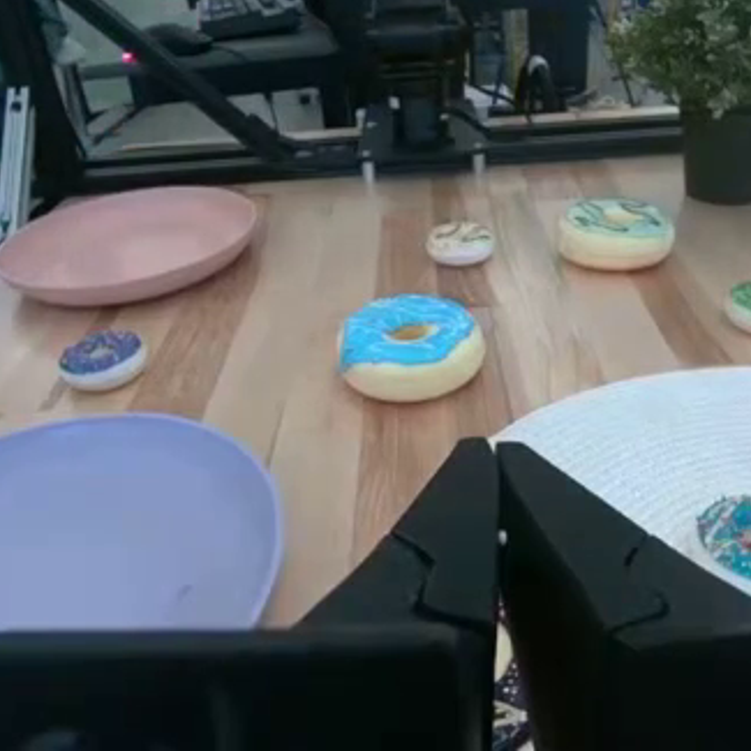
* **the blue donut at pixel (107, 347) lateral position vs fingertips (m; use signs: + is left):** 0.200
* **the icing at pixel (405, 331) lateral side relative to the gripper:** left
* **the blue donut at pixel (107, 347) ahead of fingertips along the gripper's pointing direction (m):** 0.327
